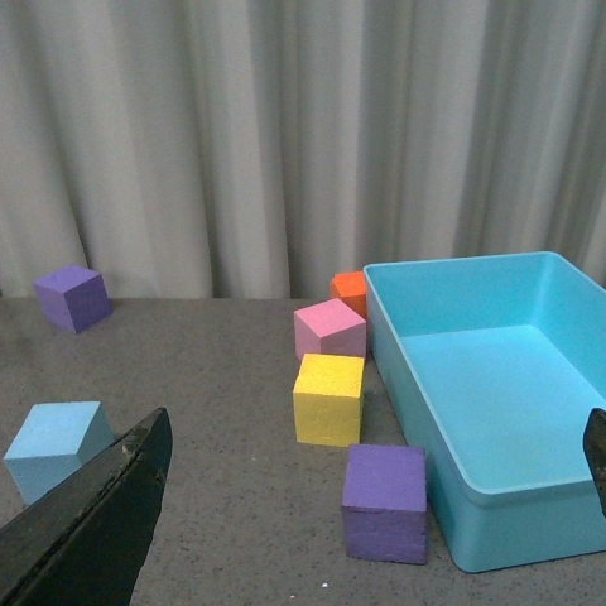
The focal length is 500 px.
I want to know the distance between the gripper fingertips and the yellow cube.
About 32.7 centimeters

